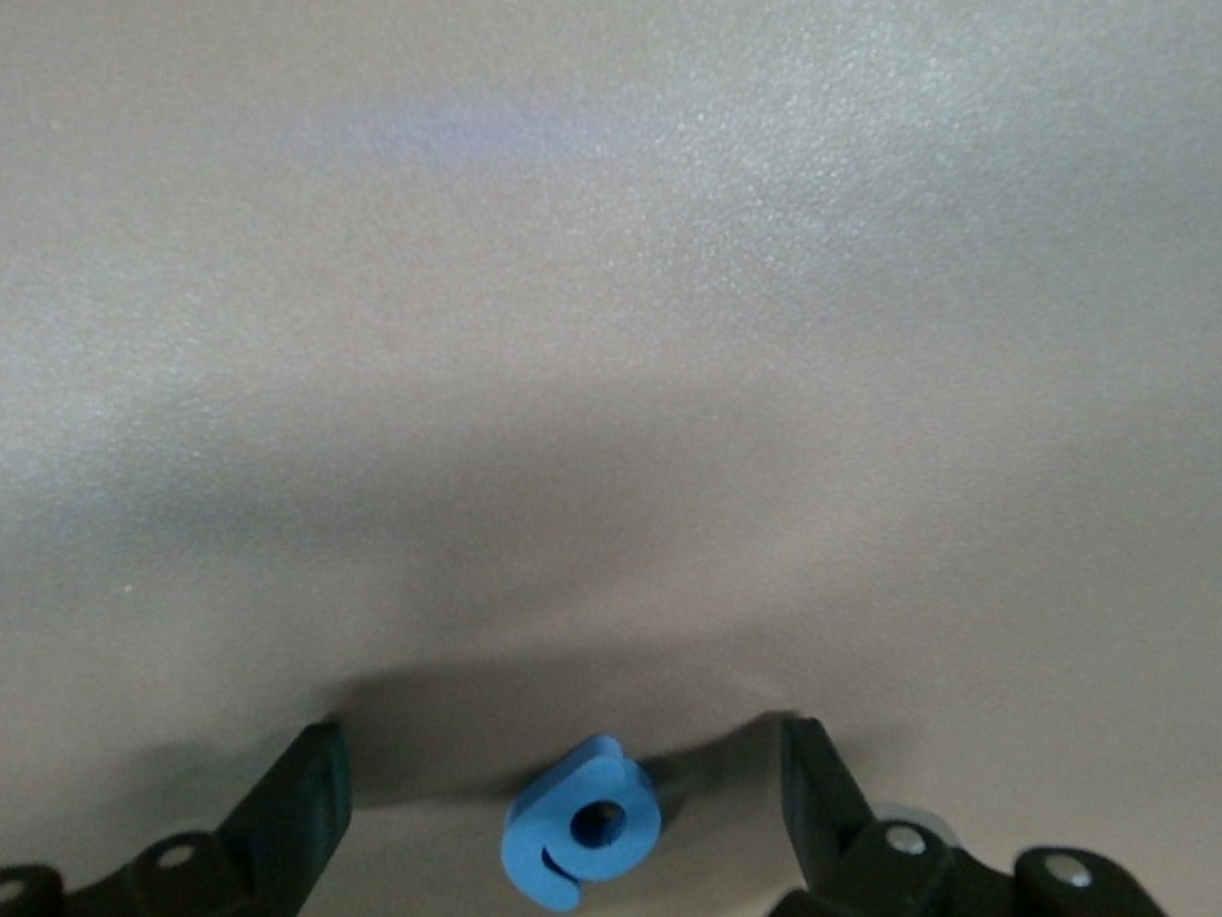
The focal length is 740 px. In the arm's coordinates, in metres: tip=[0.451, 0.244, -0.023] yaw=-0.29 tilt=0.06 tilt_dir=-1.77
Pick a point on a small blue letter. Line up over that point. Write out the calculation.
Small blue letter: at (583, 847)
Spot straight below the gripper: (566, 730)
Gap right in the picture ≈ 0.004 m
Gap up in the picture ≈ -0.011 m
Picture right, in the arm's axes = (cos(yaw), sin(yaw)) = (cos(-0.29), sin(-0.29)) = (0.958, -0.286)
Picture up, in the arm's axes = (-sin(yaw), cos(yaw)) = (0.286, 0.958)
Move = gap right * picture right + gap up * picture up = 0.004 * (0.958, -0.286) + (-0.011) * (0.286, 0.958) = (0.001, -0.012) m
Target = tip + move = (0.451, 0.244) + (0.001, -0.012) = (0.452, 0.232) m
Length of the move = sqrt(0.001^2 + (-0.012)^2) = 0.012 m
Lined up to begin with (within 0.02 m)? 0.012 < 0.02, so yes
